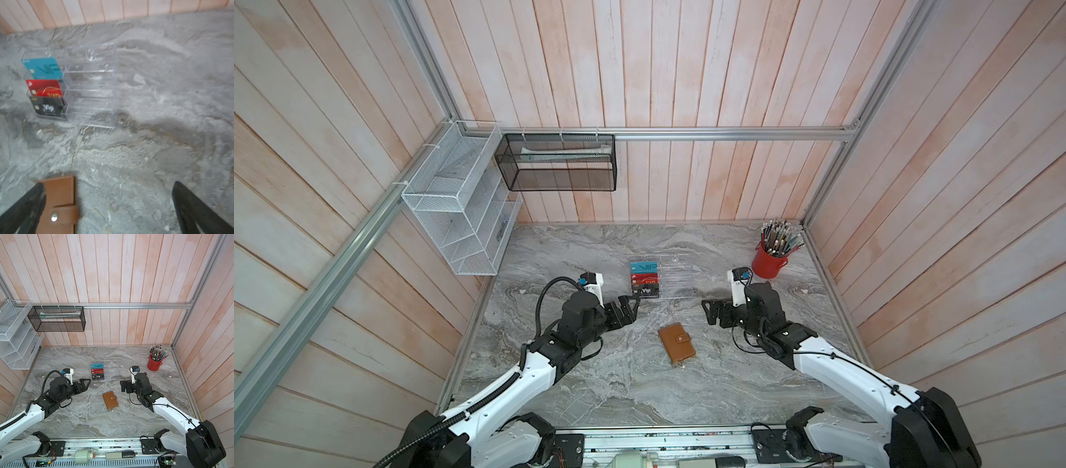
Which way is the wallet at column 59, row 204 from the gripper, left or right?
left
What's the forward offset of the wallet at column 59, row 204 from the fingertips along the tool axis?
about 2.5 inches
